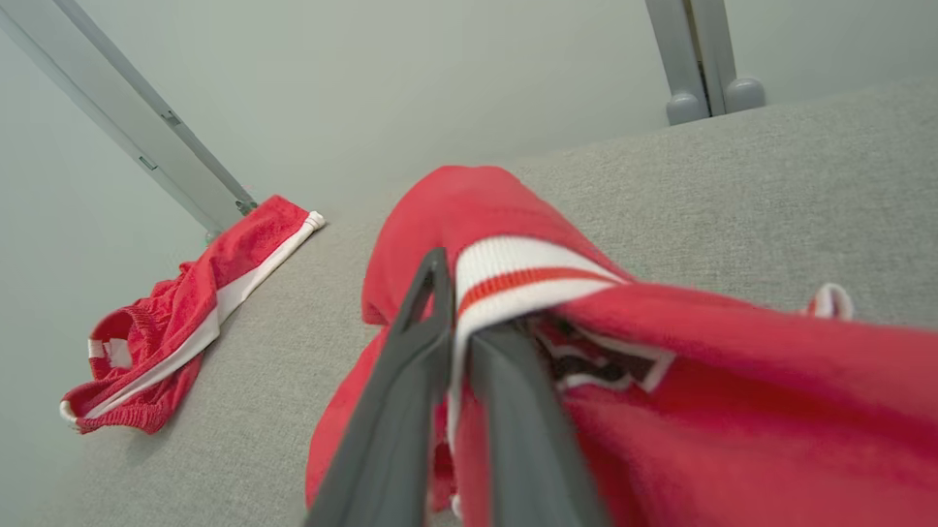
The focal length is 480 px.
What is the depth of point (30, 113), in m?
0.85
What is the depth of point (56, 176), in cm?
87.7
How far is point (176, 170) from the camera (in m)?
1.06
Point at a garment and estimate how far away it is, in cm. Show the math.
Pixel: (152, 336)
Opposite edges: (84, 432), (272, 197)
Apparent span = √((272 − 84)² + (432 − 197)²) = 301 px
Physical span ≈ 28.8 cm
Distance = focal length × physical span ÷ apparent span = 480 × 28.8 ÷ 301 = 45.9 cm
